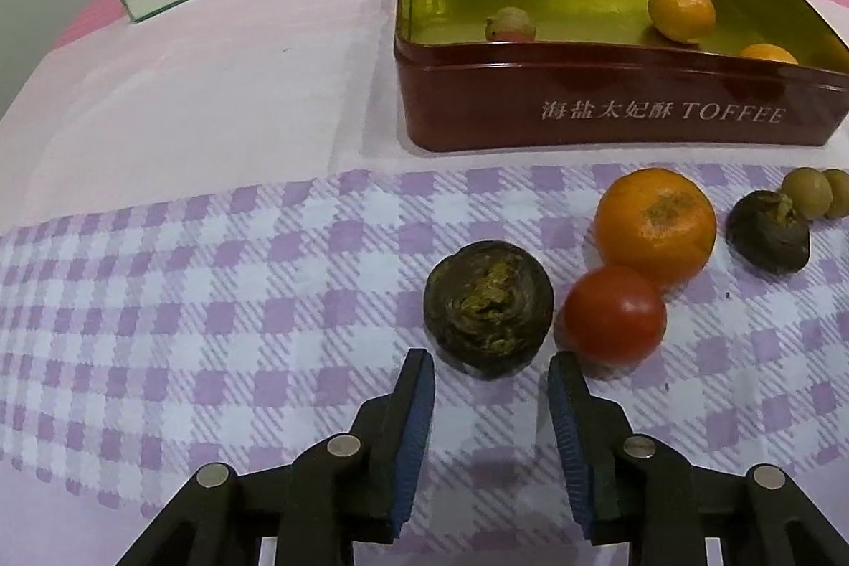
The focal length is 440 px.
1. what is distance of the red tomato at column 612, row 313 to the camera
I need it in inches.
4.6 in
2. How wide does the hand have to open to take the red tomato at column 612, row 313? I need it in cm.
3.1 cm
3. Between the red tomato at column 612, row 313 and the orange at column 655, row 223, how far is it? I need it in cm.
3.2 cm
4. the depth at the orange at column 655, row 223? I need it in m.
0.126 m
